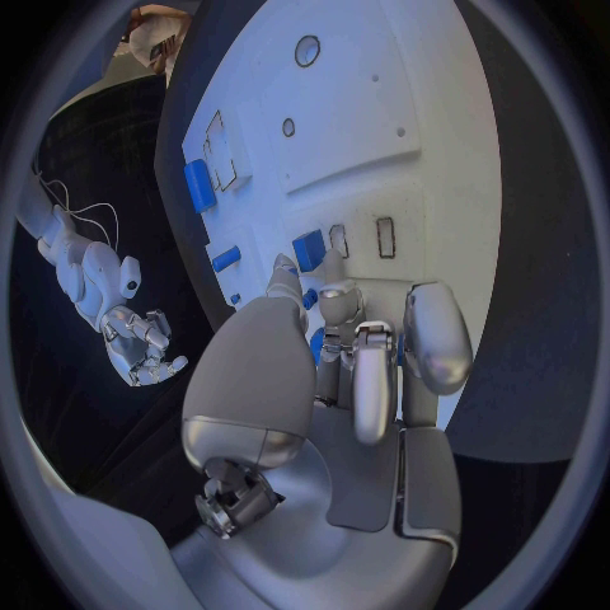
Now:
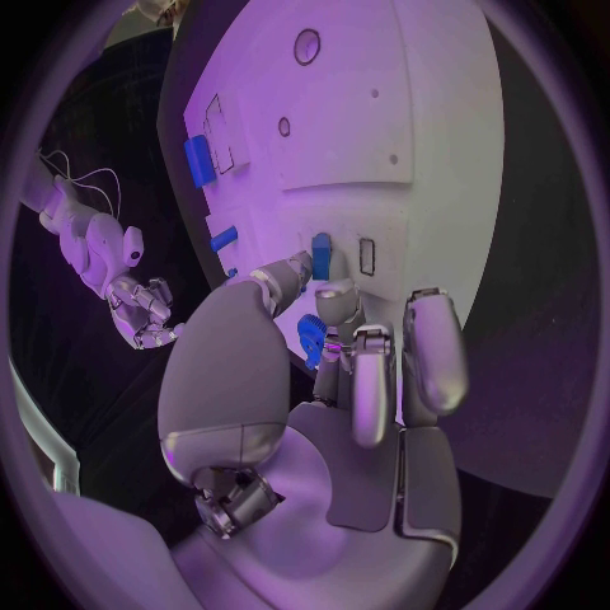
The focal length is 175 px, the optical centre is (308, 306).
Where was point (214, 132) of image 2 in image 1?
[214, 151]
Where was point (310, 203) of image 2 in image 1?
[319, 199]
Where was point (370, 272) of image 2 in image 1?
[390, 254]
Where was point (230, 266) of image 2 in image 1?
[232, 292]
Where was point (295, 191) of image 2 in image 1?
[302, 191]
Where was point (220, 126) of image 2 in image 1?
[221, 142]
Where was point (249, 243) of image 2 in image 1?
[253, 261]
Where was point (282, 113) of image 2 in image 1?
[286, 115]
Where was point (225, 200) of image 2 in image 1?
[226, 222]
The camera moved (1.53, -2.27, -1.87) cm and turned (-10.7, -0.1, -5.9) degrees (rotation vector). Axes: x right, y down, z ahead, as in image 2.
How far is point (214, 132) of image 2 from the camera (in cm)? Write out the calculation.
Match in image 1: (214, 151)
Lens distortion: too large to triangulate
Estimated depth ≈ 14.4 cm
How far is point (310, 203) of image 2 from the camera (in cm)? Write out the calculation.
Match in image 1: (319, 199)
Lens distortion: too large to triangulate
Estimated depth ≈ 13.4 cm
